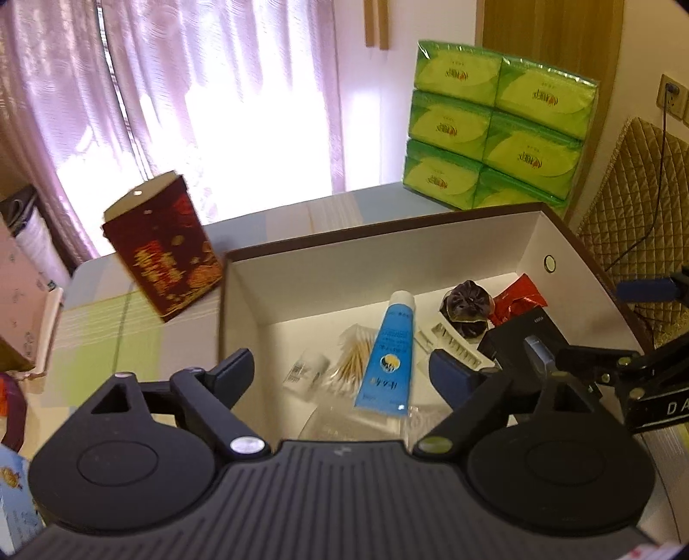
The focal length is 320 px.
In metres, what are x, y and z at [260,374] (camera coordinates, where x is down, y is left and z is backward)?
(0.099, 0.082, -0.303)

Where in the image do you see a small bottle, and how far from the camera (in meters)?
[303, 372], 0.290 meters

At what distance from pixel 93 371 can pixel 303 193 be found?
1.235m

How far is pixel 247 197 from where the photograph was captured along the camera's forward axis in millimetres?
1358

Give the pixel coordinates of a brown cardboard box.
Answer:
[387,267]

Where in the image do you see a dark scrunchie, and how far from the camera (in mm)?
[467, 308], 314 mm

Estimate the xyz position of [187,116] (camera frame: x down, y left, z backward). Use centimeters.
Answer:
(-61.0, 59.3, -102.4)

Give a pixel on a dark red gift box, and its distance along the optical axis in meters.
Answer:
(163, 245), 0.298 meters

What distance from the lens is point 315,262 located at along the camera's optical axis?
302 mm

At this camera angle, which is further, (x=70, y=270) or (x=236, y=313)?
(x=70, y=270)

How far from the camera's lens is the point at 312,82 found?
1.069 metres

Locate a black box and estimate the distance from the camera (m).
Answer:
(516,340), 0.275 m

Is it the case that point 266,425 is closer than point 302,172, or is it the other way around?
point 266,425

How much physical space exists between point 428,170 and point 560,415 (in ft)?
1.525

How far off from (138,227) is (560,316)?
1.505ft

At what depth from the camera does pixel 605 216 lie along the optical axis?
0.622 metres

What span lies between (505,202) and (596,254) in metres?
0.545

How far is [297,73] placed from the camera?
1026 millimetres

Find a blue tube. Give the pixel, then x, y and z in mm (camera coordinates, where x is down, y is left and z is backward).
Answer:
[387, 353], at (72, -43, -293)

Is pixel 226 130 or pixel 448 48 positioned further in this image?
pixel 226 130

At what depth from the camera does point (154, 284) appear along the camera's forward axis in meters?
0.318

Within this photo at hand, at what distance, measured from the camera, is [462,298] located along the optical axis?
32.5cm

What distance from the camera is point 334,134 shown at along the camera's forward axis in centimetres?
125.2
